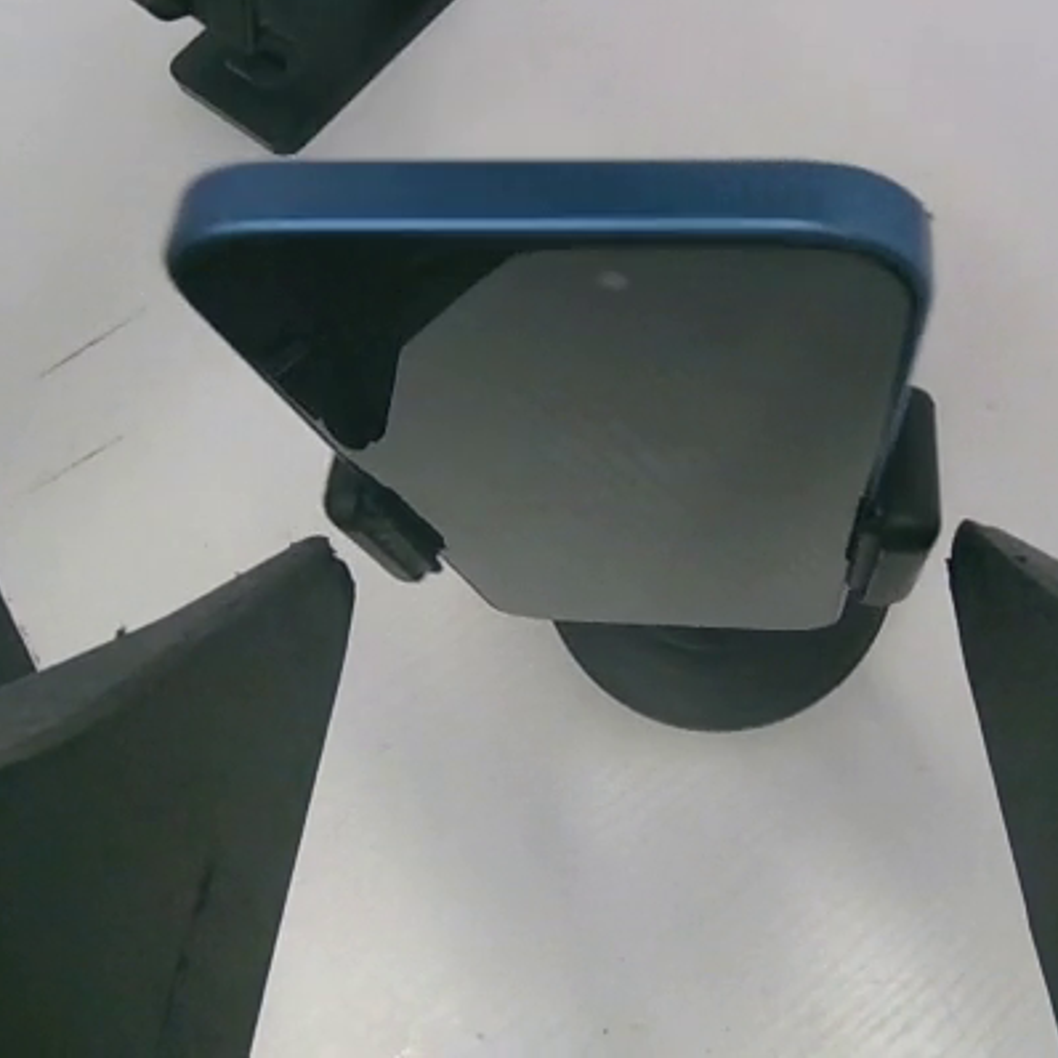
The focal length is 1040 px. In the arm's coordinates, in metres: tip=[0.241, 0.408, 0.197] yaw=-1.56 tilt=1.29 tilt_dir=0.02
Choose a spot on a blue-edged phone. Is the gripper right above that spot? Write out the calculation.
Blue-edged phone: pixel (623, 373)
Spot straight below the gripper: (694, 726)
Offset right in the image ≈ 0.000 m
Offset up in the image ≈ 0.006 m
Image right, in the arm's axes = (cos(yaw), sin(yaw)) = (cos(-1.56), sin(-1.56)) = (0.011, -1.000)
Image up, in the arm's axes = (-sin(yaw), cos(yaw)) = (1.000, 0.011)
Move = offset right × image right + offset up × image up = 0.000 × (0.011, -1.000) + 0.006 × (1.000, 0.011) = (0.006, 0.000) m
New position = tip + move = (0.241, 0.408) + (0.006, 0.000) = (0.247, 0.408) m
Length of the move = √(0.006² + 0.000²) = 0.006 m
Lined up (within 0.02 m)? 0.006 < 0.02, so yes
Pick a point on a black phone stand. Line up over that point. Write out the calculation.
Black phone stand: pixel (312, 19)
Spot straight below the gripper: (694, 726)
Offset right in the image ≈ -0.149 m
Offset up in the image ≈ 0.278 m
Image right, in the arm's axes = (cos(yaw), sin(yaw)) = (cos(-1.56), sin(-1.56)) = (0.011, -1.000)
Image up, in the arm's axes = (-sin(yaw), cos(yaw)) = (1.000, 0.011)
Move = offset right × image right + offset up × image up = -0.149 × (0.011, -1.000) + 0.278 × (1.000, 0.011) = (0.276, 0.152) m
New position = tip + move = (0.241, 0.408) + (0.276, 0.152) = (0.517, 0.560) m
Length of the move = √(0.276² + 0.152²) = 0.315 m
Lined up to begin with (within 0.02 m)? 0.315 ≥ 0.02, so no
